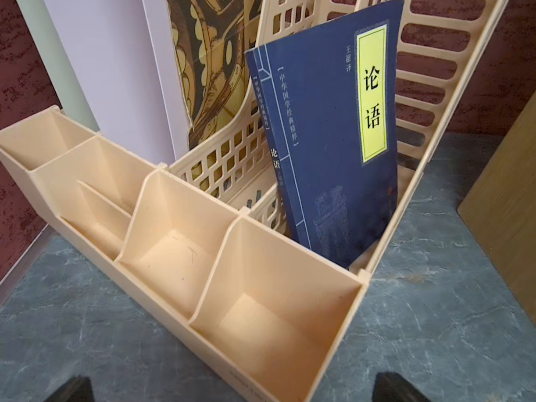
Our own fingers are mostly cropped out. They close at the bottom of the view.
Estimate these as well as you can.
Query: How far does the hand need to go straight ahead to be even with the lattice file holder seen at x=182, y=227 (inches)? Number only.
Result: 6.4
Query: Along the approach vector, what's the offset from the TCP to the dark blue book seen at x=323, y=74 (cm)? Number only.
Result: 16.4
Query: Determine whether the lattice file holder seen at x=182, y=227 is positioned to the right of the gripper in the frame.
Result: No.
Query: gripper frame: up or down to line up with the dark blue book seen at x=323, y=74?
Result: up
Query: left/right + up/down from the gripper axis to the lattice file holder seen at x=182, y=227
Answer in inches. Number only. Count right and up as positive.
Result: (-1.7, -1.3)
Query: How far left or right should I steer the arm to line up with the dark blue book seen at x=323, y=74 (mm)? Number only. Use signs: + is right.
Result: 62
